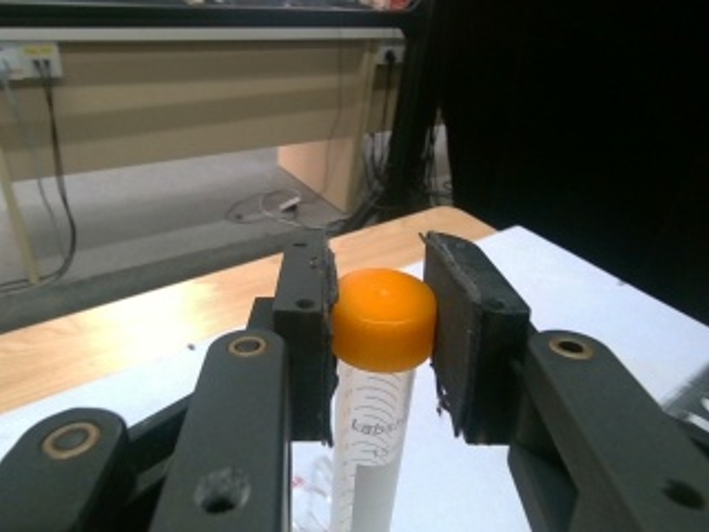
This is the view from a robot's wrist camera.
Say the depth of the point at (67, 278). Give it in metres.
1.450 metres, roughly.
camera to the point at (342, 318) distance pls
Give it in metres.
Estimated at 0.092 metres.
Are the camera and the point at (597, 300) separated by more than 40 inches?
no
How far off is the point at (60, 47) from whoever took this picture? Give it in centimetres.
Estimated at 114.3 centimetres.
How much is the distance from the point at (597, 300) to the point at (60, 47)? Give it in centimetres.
Looks like 130.5 centimetres.
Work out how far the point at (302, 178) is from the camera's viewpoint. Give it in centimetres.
Estimated at 221.8 centimetres.
